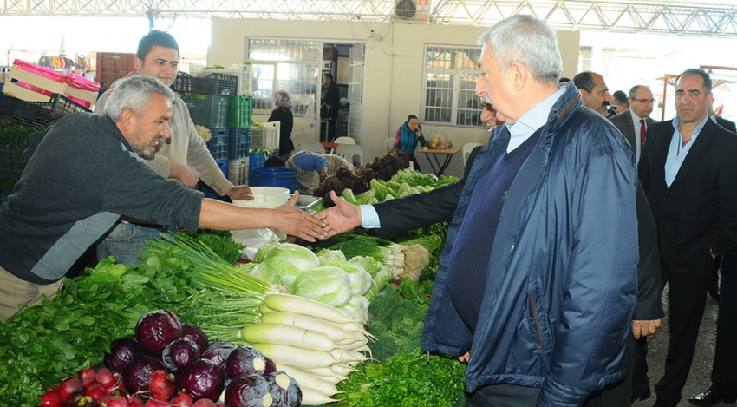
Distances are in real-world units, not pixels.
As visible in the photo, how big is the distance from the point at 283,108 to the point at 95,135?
974 centimetres

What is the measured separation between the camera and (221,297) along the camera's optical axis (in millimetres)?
2486

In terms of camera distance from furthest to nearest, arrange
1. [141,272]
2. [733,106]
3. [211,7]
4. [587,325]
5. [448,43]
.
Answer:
[733,106] → [211,7] → [448,43] → [141,272] → [587,325]

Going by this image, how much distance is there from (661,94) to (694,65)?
304 centimetres

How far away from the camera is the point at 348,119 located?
16.6 metres

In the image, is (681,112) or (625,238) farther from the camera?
(681,112)

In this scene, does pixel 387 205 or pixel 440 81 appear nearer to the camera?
pixel 387 205

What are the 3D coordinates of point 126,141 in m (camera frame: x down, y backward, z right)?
(-0.25, -2.45, -0.97)

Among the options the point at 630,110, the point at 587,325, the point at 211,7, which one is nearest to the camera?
the point at 587,325

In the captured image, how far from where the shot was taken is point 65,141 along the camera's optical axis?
2.29 meters

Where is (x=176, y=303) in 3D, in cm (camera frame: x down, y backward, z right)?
(38, -234, -74)

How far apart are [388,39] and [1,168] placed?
10147 millimetres

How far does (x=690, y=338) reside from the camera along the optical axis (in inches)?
159

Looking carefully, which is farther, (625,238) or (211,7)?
(211,7)

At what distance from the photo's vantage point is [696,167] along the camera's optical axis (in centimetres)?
388

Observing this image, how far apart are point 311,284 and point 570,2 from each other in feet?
52.1

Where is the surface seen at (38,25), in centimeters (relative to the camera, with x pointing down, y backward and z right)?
(-682, -2344, -1265)

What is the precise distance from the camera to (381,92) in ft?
47.4

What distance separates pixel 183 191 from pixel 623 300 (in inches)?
63.1

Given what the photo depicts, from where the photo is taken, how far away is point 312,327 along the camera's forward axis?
2.40 m

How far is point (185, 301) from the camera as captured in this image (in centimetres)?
235

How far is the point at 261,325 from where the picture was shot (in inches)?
94.0

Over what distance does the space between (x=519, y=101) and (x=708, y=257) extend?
2.78 m
